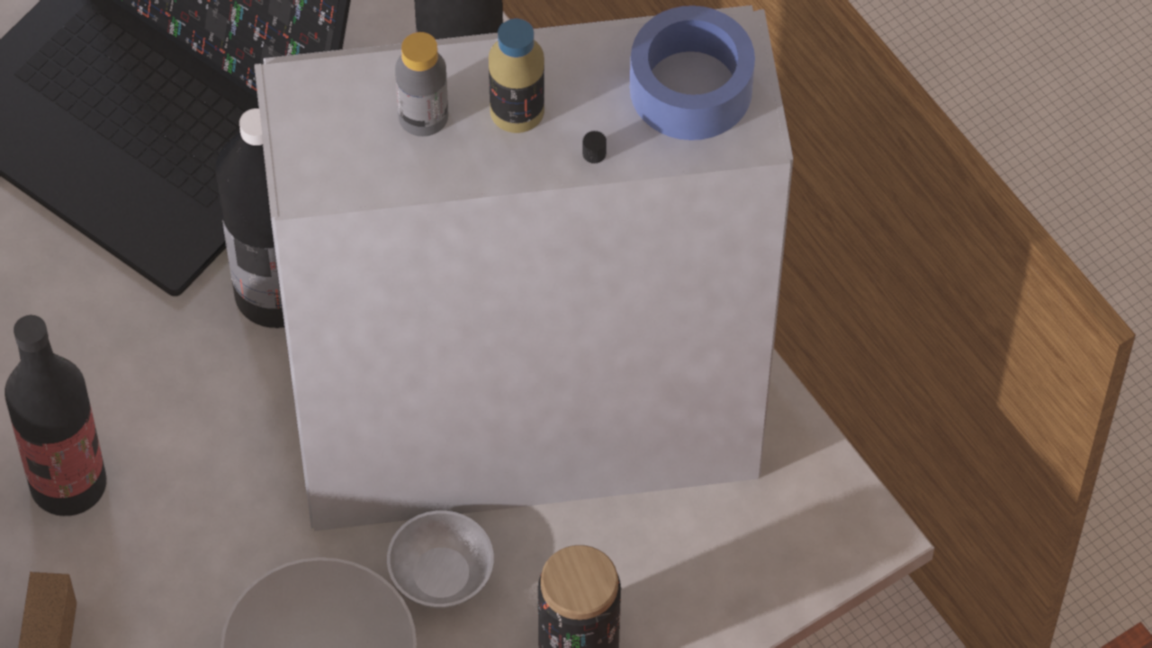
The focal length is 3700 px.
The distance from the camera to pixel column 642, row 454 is 3.55 m.
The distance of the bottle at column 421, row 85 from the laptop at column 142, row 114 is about 0.81 m.
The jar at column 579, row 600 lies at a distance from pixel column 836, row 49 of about 0.64 m.
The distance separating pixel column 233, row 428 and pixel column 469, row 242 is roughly 0.57 m.
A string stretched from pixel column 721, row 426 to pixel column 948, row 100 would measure 1.17 m.
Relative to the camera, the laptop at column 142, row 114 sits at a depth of 3.82 m.
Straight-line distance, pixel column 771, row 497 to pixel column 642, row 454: 0.15 m.
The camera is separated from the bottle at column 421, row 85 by 3.07 m.
